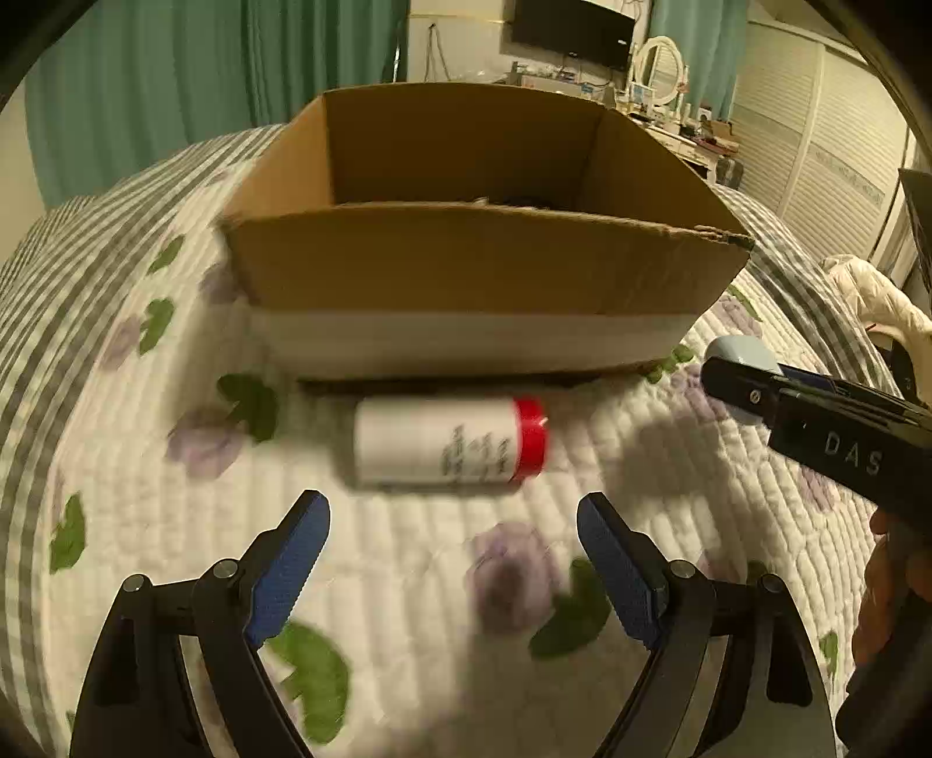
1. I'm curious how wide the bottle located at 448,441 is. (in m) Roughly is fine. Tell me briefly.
Side to side, the width of the bottle located at 448,441 is about 0.04 m.
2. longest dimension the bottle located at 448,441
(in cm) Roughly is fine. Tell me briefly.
Lengthwise, the bottle located at 448,441 comes in at around 8 cm.
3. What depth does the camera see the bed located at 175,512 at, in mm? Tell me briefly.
The bed located at 175,512 has a depth from the camera of 111 mm.
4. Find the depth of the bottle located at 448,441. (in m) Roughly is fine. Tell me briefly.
The z-distance from the camera to the bottle located at 448,441 is 0.14 m.
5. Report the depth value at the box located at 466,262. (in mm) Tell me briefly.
Looking through the camera, the box located at 466,262 is about 108 mm away.
